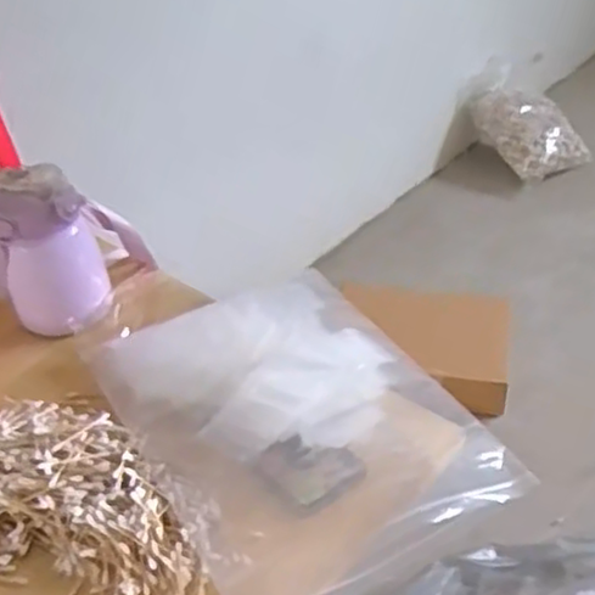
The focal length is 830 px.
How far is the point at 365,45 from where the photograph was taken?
1.891m

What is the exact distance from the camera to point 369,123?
6.470 feet

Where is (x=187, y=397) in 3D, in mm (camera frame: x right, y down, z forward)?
(-103, 94, 784)

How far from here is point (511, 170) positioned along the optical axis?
6.811 ft

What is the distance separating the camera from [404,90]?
1994mm

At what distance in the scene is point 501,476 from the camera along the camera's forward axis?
704mm

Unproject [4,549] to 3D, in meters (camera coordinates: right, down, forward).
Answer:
(-0.251, 0.215, 0.705)

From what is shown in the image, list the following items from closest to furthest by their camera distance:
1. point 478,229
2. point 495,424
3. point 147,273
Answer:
point 147,273, point 495,424, point 478,229

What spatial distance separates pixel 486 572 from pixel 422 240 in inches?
31.49

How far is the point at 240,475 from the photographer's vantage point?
0.724 metres

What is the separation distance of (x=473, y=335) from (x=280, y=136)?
647mm

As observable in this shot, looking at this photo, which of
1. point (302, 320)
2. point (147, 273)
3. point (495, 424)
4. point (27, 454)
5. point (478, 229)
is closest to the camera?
point (27, 454)

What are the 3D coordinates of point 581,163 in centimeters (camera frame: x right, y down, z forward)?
(71.9, -33.7, 212.2)

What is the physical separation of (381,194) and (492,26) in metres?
0.475

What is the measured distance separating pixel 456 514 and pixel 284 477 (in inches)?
6.33

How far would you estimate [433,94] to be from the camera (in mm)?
2046

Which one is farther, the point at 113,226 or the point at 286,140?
the point at 286,140

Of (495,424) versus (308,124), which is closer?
(495,424)

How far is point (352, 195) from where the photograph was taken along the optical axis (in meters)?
2.016

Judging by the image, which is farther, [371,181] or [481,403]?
[371,181]

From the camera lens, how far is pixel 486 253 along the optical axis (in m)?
1.777

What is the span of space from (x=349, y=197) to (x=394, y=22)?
39.6cm

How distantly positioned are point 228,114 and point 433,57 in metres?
0.543
